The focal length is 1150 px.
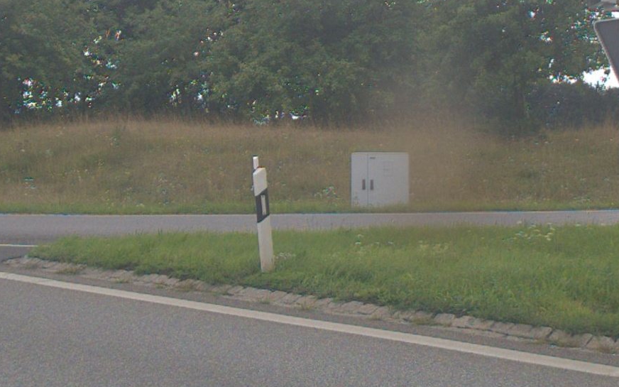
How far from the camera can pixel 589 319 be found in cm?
835

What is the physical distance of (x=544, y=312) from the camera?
8.72m

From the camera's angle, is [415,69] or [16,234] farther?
[415,69]

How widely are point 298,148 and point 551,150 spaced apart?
6.45 metres

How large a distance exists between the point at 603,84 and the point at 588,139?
58.8 inches

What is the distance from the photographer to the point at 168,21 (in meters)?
44.1

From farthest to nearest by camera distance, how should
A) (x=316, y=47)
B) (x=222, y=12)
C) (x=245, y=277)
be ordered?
(x=222, y=12), (x=316, y=47), (x=245, y=277)

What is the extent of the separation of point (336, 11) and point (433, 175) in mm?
11434

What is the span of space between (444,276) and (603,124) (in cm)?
2514

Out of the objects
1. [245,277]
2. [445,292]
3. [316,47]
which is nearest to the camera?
[445,292]

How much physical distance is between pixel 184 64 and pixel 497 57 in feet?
47.5

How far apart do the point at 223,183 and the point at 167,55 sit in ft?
53.8

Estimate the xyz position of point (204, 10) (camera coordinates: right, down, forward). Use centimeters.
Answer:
(-414, -684, 4461)

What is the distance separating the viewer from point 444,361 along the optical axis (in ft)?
24.8

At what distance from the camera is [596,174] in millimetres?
27438

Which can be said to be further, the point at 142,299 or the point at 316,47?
the point at 316,47

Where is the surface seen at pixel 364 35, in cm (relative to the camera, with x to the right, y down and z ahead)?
(182, -495, 3745)

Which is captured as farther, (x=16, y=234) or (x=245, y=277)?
(x=16, y=234)

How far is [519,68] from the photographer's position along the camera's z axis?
3051 centimetres

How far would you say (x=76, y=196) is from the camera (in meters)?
28.3

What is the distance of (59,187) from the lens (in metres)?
29.6

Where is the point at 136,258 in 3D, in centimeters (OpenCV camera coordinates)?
(-184, 66, 1221)

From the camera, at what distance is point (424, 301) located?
30.6 feet
